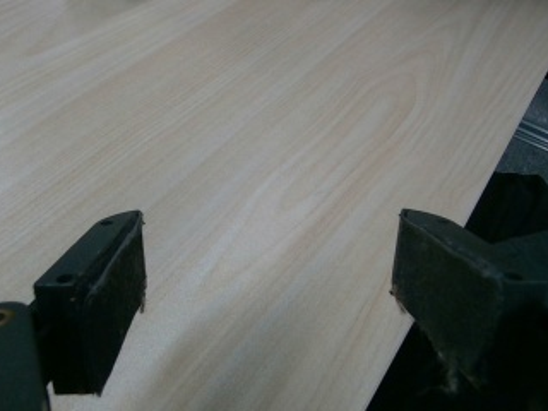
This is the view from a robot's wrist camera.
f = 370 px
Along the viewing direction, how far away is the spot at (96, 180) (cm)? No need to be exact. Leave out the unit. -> 16
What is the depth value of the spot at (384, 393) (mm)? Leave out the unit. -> 128
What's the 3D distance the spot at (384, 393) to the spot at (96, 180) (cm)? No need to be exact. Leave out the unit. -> 14
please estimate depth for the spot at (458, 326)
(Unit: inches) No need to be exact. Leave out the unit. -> 3
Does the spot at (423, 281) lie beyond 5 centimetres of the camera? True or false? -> True
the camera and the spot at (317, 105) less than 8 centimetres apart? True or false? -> False
